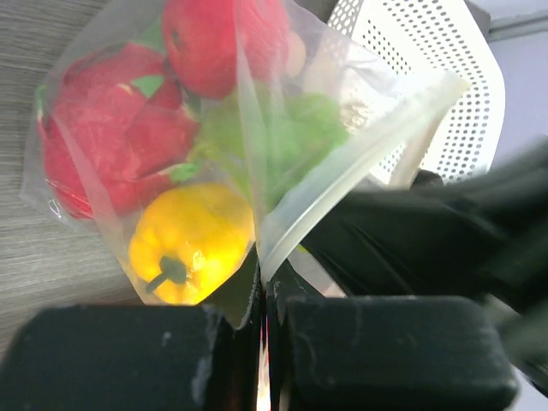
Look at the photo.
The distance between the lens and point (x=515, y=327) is 11 centimeters.
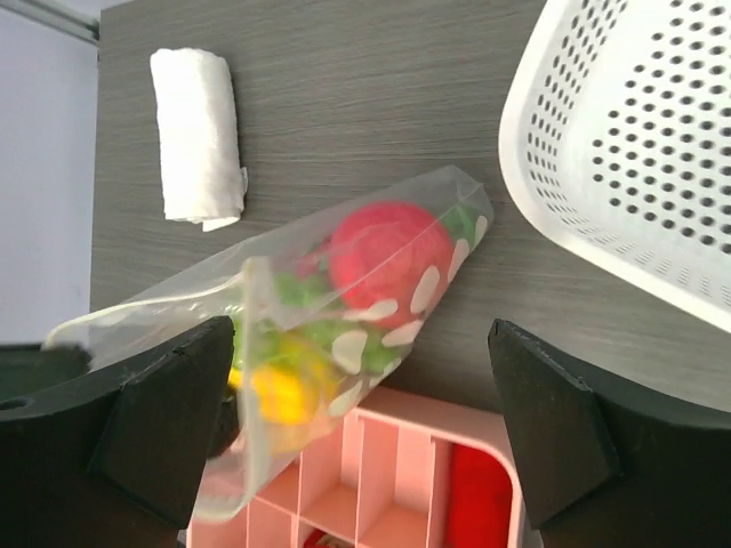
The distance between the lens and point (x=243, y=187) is 49 centimeters.
